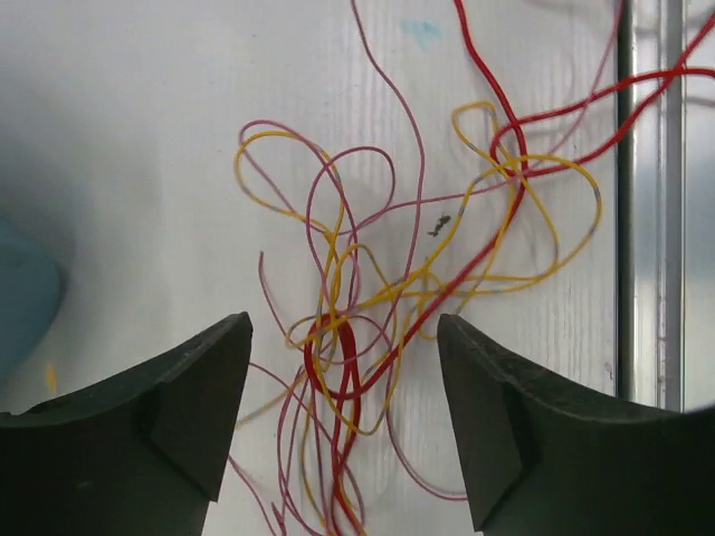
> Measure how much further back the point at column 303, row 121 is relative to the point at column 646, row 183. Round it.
3cm
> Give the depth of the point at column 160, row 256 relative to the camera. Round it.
22cm
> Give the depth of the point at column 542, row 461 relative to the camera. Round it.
7cm
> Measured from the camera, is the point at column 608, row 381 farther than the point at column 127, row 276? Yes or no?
no
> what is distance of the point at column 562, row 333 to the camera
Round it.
18cm
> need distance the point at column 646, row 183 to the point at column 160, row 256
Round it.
22cm
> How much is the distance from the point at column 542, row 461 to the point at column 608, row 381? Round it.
14cm
